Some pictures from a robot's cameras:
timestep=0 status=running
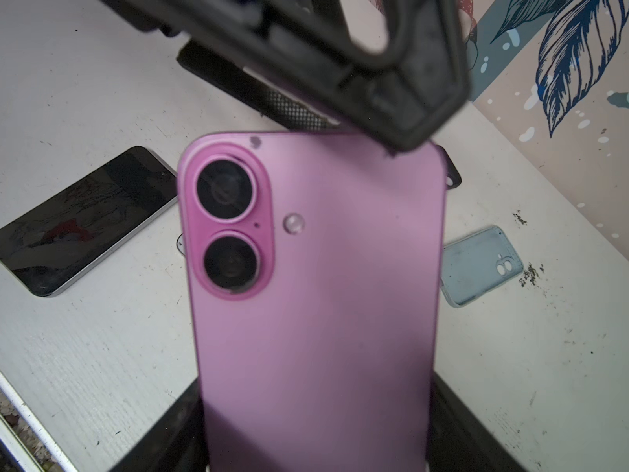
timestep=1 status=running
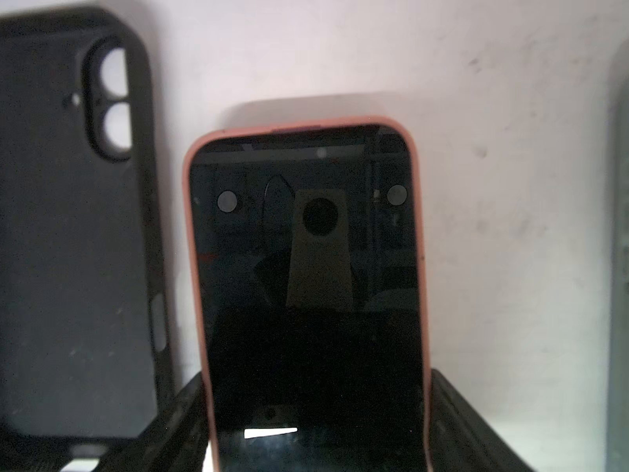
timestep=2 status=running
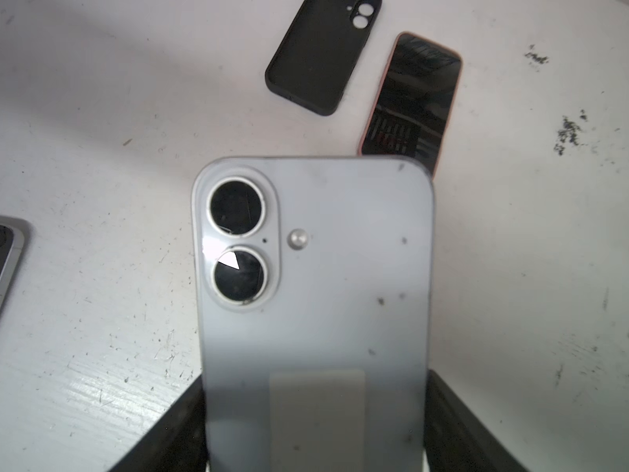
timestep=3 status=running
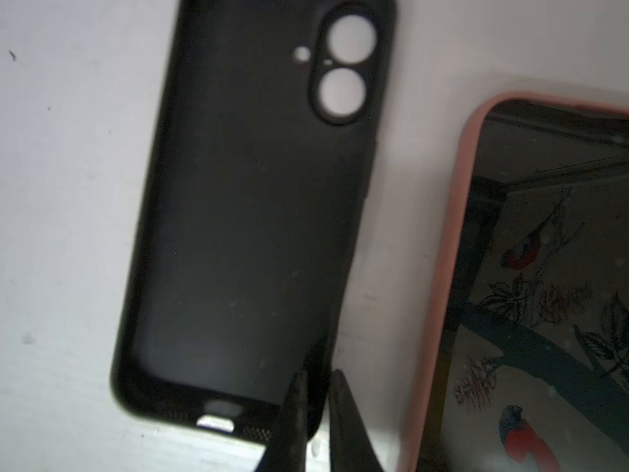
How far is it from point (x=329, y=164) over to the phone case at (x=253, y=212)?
3.0 cm.
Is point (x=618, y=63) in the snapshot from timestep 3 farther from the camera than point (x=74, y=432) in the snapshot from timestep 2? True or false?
False.
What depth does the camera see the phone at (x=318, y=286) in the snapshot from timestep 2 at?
7.9 cm.
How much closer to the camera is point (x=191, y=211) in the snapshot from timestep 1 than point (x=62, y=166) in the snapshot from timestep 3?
2.3 cm.
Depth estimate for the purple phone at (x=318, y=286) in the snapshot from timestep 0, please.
7.3 cm.
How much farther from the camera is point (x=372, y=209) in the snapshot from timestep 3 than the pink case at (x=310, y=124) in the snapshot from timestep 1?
2.1 cm.
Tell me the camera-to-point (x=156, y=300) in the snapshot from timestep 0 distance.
24.8 cm.
